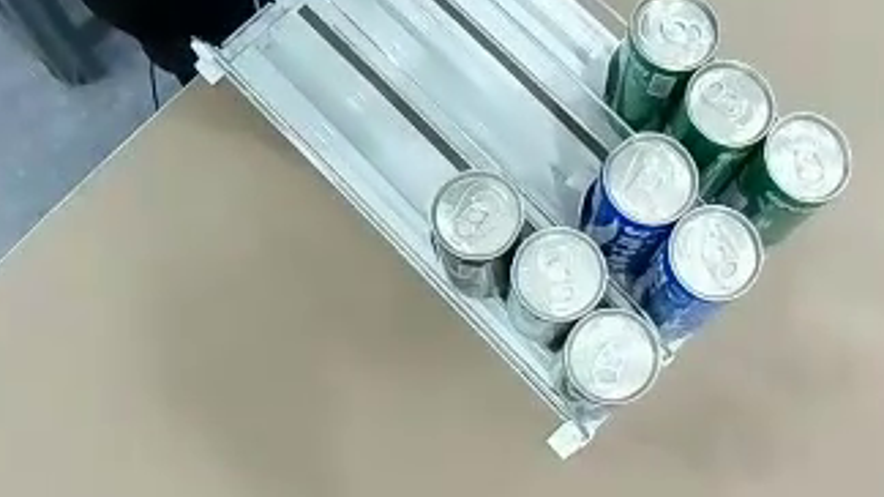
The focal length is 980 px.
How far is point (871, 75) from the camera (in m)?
0.649
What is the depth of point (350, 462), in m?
0.638
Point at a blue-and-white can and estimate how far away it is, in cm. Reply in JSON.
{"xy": [710, 260], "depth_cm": 49.6}
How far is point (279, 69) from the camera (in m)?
0.694
